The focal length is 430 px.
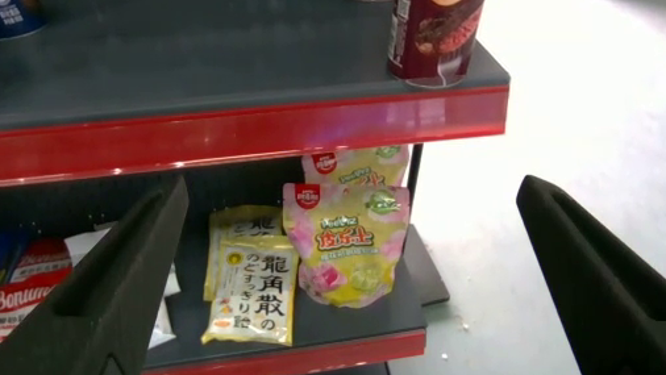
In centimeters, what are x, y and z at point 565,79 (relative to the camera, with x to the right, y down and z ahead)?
(108.3, -50.4, 208.1)

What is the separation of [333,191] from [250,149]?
0.270m

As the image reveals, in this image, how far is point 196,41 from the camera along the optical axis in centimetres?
41.8

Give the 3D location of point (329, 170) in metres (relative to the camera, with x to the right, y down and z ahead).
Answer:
(-0.005, -0.023, 0.593)

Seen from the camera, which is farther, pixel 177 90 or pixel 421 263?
pixel 421 263

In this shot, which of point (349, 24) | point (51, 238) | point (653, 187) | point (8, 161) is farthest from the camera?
point (653, 187)

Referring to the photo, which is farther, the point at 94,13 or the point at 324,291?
the point at 324,291

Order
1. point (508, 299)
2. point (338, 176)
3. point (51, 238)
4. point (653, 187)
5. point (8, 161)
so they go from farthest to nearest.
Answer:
1. point (653, 187)
2. point (508, 299)
3. point (51, 238)
4. point (338, 176)
5. point (8, 161)

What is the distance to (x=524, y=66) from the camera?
212.9cm

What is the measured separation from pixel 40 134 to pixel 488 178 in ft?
5.118

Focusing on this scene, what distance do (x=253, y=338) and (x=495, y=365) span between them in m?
0.813

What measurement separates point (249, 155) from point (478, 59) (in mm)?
216

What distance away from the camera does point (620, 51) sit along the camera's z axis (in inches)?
88.30

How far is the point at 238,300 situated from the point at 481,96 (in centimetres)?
47.9

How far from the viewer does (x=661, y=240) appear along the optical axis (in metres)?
1.487

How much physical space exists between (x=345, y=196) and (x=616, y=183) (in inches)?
58.54

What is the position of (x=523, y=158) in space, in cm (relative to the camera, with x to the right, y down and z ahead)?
(74.4, -11.3, 173.1)

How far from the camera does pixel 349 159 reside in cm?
58.4

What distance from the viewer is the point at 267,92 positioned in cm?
34.3

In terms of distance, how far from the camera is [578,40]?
7.568 feet

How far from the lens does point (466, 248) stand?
143.1 centimetres

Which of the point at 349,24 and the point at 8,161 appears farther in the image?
the point at 349,24

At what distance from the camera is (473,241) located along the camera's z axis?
145.3 cm
